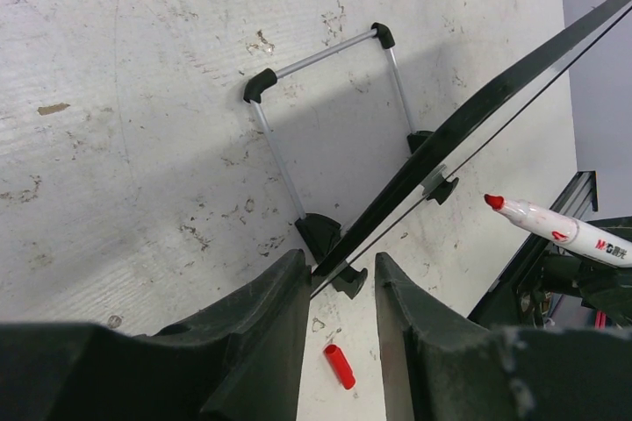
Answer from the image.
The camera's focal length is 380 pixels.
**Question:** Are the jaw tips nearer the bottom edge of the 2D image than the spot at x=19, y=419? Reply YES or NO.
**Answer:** NO

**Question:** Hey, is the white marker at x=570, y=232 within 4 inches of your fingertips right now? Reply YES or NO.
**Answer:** YES

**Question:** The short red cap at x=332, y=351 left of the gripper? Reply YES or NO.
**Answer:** YES

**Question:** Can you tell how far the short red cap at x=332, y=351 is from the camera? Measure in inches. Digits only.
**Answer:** 11.9

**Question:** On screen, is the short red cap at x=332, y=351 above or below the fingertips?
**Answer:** below

